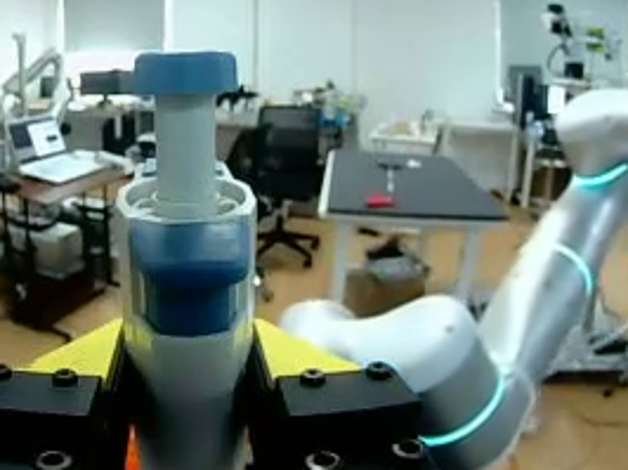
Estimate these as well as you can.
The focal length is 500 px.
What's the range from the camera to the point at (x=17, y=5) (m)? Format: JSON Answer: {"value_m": 4.683}
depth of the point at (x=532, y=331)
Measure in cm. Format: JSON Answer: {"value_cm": 46.0}
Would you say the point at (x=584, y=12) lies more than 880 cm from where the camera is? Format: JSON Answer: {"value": false}
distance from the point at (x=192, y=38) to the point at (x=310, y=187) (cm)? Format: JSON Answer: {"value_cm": 301.5}
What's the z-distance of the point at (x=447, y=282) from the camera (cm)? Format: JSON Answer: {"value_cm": 303.0}
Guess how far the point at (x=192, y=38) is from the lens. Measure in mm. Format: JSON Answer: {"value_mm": 5110}
